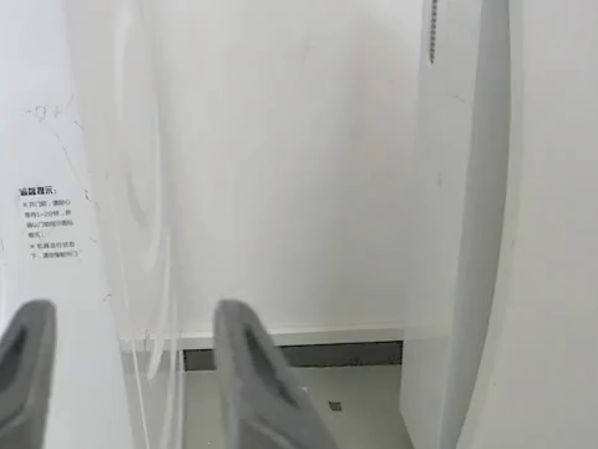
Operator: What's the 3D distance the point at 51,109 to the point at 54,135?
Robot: 0.015 meters
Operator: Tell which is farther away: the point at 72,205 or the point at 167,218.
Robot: the point at 167,218
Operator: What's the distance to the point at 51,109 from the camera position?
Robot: 0.325 meters
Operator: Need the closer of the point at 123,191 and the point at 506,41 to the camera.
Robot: the point at 123,191
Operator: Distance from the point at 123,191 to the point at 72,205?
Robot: 0.102 meters
